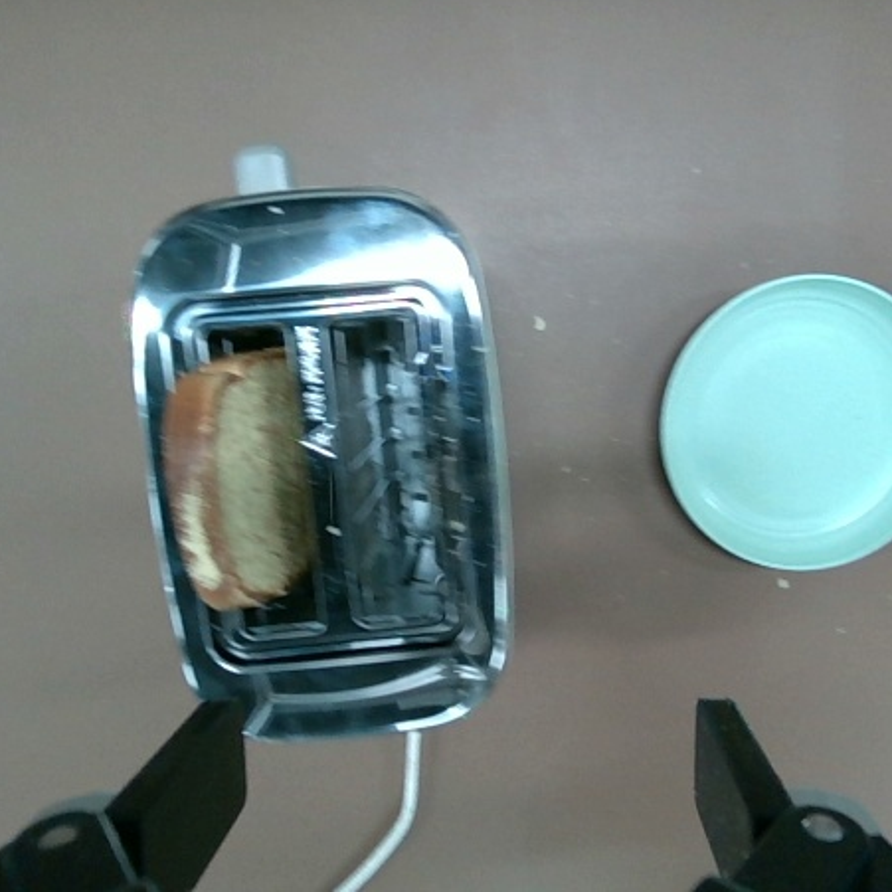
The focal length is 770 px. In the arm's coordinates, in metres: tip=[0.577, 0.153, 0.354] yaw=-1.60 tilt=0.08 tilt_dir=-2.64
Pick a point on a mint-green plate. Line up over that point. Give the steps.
Mint-green plate: pixel (811, 408)
Spot straight below the gripper: (482, 504)
Gap right in the image: about 0.224 m
Gap up in the image: about 0.015 m
Image right, in the arm's axes = (cos(yaw), sin(yaw)) = (cos(-1.60), sin(-1.60)) = (-0.029, -1.000)
Image up, in the arm's axes = (-sin(yaw), cos(yaw)) = (1.000, -0.029)
Move = gap right * image right + gap up * image up = 0.224 * (-0.029, -1.000) + 0.015 * (1.000, -0.029) = (0.009, -0.224) m
Target = tip + move = (0.577, 0.153) + (0.009, -0.224) = (0.586, -0.071) m
Distance to move = sqrt(0.009^2 + (-0.224)^2) = 0.224 m
Lined up already (within 0.02 m)? 0.224 >= 0.02, so no
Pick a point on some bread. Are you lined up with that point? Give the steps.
Bread: pixel (234, 467)
Spot straight below the gripper: (482, 504)
Gap right in the image: about -0.099 m
Gap up in the image: about 0.024 m
Image right, in the arm's axes = (cos(yaw), sin(yaw)) = (cos(-1.60), sin(-1.60)) = (-0.029, -1.000)
Image up, in the arm's axes = (-sin(yaw), cos(yaw)) = (1.000, -0.029)
Move = gap right * image right + gap up * image up = -0.099 * (-0.029, -1.000) + 0.024 * (1.000, -0.029) = (0.027, 0.098) m
Target = tip + move = (0.577, 0.153) + (0.027, 0.098) = (0.604, 0.251) m
Distance to move = sqrt(0.027^2 + 0.098^2) = 0.102 m
Lined up (within 0.02 m)? 0.102 >= 0.02, so no
